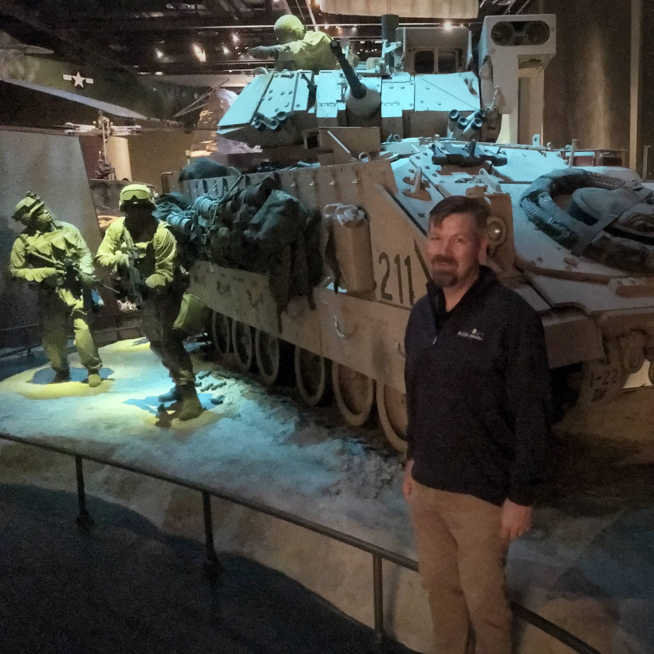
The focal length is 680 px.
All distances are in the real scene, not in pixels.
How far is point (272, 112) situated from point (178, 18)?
342 inches

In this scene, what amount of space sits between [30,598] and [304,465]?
6.60 feet

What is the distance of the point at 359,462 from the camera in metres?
4.79

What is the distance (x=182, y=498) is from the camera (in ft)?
14.0

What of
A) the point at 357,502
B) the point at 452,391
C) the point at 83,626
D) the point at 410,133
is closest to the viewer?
the point at 452,391

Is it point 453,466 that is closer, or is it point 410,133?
point 453,466

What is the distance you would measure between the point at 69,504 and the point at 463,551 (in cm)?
301

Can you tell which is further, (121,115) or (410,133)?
(121,115)

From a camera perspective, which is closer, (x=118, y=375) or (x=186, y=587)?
(x=186, y=587)

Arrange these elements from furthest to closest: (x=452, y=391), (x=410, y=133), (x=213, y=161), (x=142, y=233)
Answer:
(x=213, y=161) > (x=410, y=133) > (x=142, y=233) > (x=452, y=391)

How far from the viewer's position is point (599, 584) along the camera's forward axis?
3.04 m

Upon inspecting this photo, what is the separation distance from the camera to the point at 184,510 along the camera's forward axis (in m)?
4.20

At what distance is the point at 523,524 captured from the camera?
6.67 feet

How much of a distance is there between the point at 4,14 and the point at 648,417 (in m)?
13.9

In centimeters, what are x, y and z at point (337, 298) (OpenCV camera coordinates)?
(8, -22, 511)

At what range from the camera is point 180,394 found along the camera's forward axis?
6254mm

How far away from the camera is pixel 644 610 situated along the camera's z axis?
2.82 meters

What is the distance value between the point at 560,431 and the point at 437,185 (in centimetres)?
180

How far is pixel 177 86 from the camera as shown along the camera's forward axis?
731 inches

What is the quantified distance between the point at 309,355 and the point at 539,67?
4.12 meters

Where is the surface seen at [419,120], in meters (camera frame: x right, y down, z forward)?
(0.91, -2.01, 6.65)

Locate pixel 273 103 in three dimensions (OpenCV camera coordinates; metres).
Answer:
(-0.54, -2.30, 7.00)

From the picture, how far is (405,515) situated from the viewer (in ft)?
12.9
